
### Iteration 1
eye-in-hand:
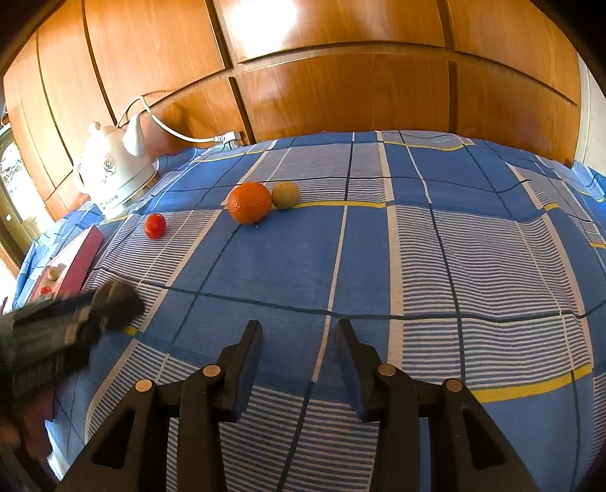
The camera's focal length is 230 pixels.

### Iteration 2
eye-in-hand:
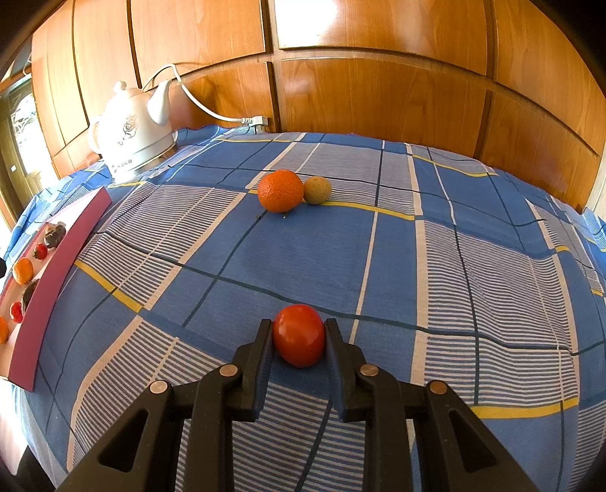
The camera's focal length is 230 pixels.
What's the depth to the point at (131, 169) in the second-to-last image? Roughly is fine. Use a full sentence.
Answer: From where the picture was taken, the point at (131, 169) in the second-to-last image is about 318 millimetres away.

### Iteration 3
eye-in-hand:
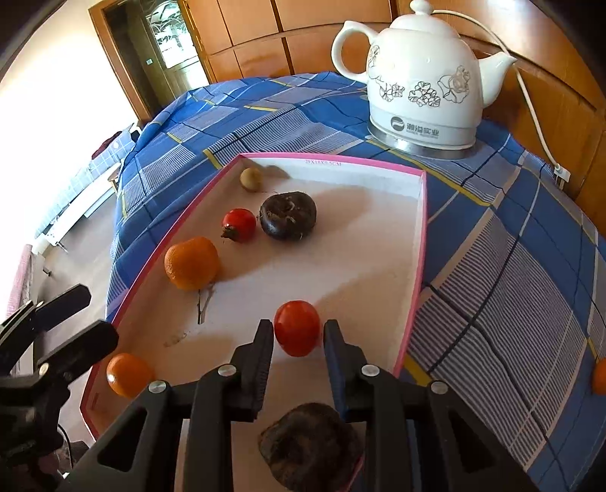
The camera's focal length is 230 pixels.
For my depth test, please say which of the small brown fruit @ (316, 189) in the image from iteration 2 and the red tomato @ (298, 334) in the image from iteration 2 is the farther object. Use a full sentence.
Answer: Of the small brown fruit @ (316, 189) in the image from iteration 2 and the red tomato @ (298, 334) in the image from iteration 2, the one sitting further away is the small brown fruit.
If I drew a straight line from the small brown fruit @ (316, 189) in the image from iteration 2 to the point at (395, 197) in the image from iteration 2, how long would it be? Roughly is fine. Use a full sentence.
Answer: Going straight from the small brown fruit @ (316, 189) in the image from iteration 2 to the point at (395, 197) in the image from iteration 2 covers 81 millimetres.
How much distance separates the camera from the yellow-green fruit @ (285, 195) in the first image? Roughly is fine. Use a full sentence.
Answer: As far as I can tell, the yellow-green fruit @ (285, 195) in the first image is 203 millimetres from the camera.
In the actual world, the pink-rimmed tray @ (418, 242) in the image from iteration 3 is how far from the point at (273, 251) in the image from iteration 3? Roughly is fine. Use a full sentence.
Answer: Taking depth into account, the pink-rimmed tray @ (418, 242) in the image from iteration 3 and the point at (273, 251) in the image from iteration 3 are 105 millimetres apart.
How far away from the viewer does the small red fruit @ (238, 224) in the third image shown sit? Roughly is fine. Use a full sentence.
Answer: The range from the camera to the small red fruit @ (238, 224) in the third image shown is 174 millimetres.
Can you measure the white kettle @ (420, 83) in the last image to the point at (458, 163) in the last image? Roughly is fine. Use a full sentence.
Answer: A straight line from the white kettle @ (420, 83) in the last image to the point at (458, 163) in the last image would be 99 millimetres long.
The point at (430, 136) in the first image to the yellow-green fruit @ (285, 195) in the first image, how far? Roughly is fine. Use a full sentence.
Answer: The vector from the point at (430, 136) in the first image to the yellow-green fruit @ (285, 195) in the first image has a length of 276 millimetres.
